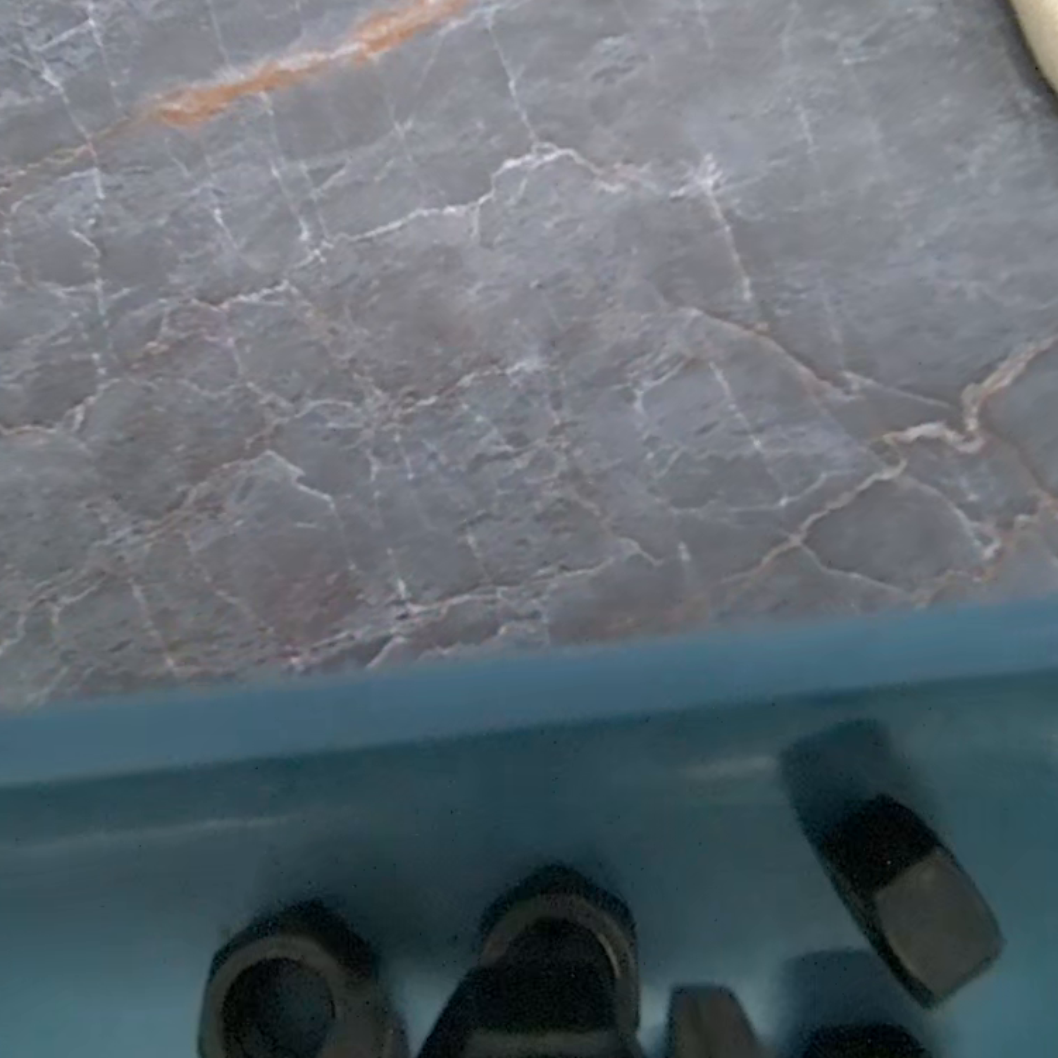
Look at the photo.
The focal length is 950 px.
Input: At what distance from the camera does the black nut seen at x=905, y=888 appear?
Output: approximately 114 mm
Input: the black nut seen at x=905, y=888 how wide
Output: approximately 14 mm
